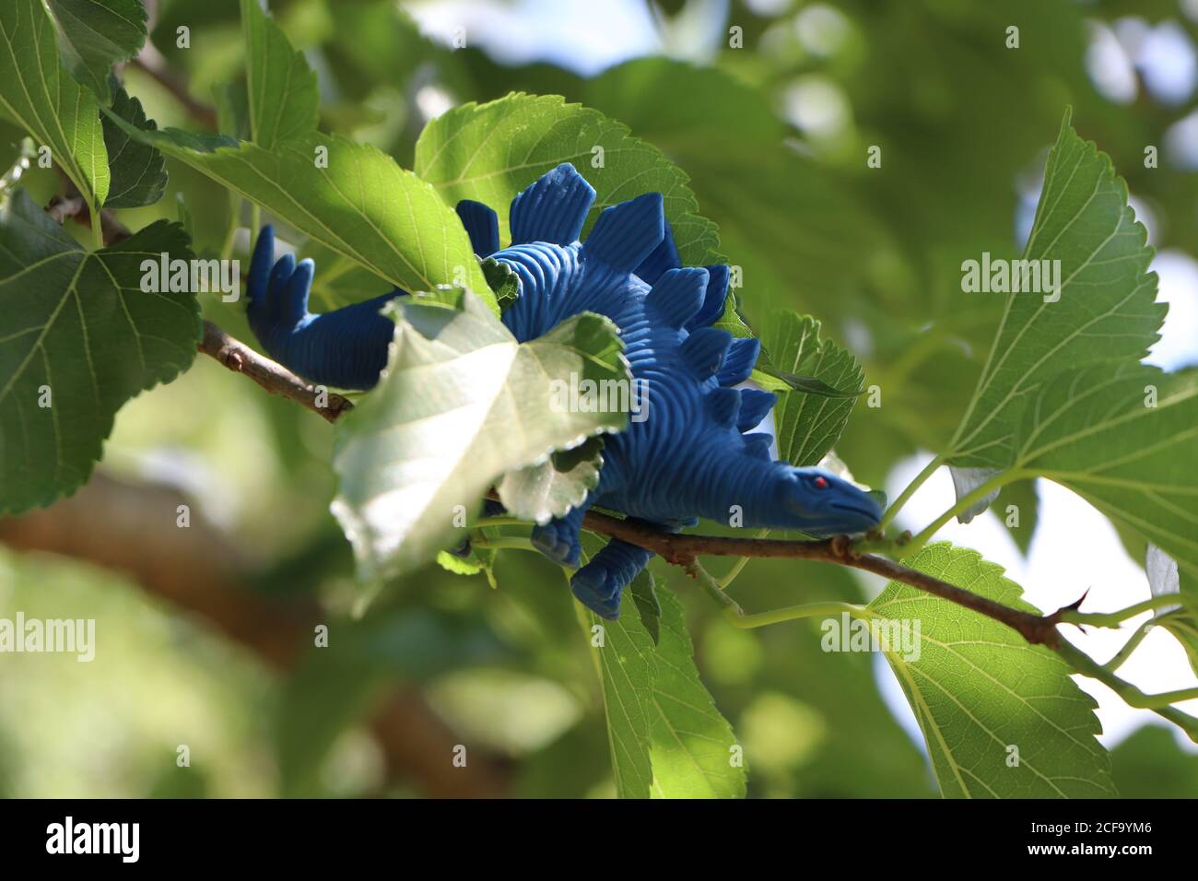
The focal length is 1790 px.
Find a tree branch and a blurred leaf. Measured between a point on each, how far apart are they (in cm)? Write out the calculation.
Tree branch: at (674, 543), depth ≈ 42.0 cm
Blurred leaf: at (458, 423), depth ≈ 35.9 cm
Difference in the image plane ≈ 5.4 cm
Depth difference = 42.0 − 35.9 = 6.1 cm
Straight-line distance = √(difference in the image plane² + depth difference²) = √(5.4² + 6.1²) = 8.1 cm
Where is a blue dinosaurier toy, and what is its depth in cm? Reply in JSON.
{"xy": [655, 351], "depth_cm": 42.1}
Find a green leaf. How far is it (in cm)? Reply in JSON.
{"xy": [340, 204], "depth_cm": 42.1}
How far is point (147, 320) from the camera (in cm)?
44.8
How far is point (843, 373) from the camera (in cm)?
48.6
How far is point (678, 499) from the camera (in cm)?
40.8
